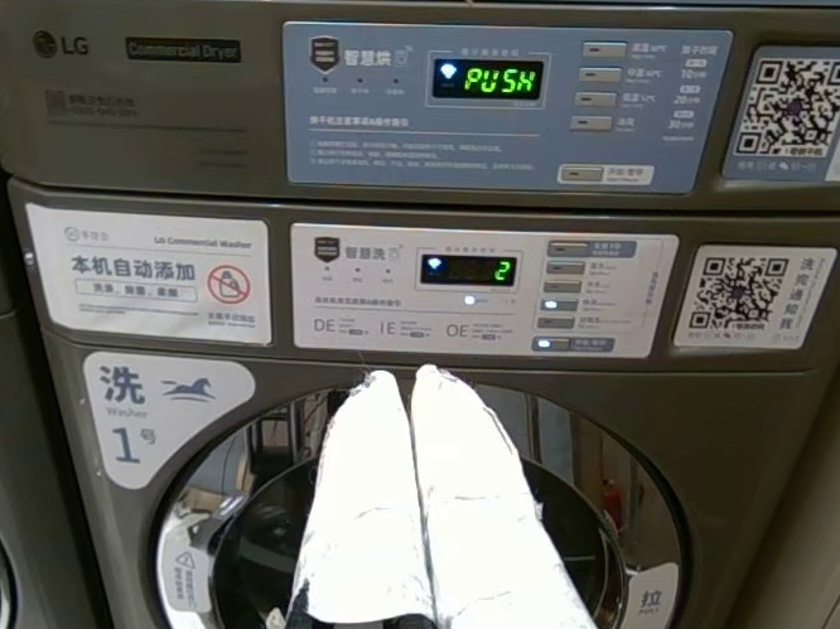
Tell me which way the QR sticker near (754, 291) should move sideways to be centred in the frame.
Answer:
left
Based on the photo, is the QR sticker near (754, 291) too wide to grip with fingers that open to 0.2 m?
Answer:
no
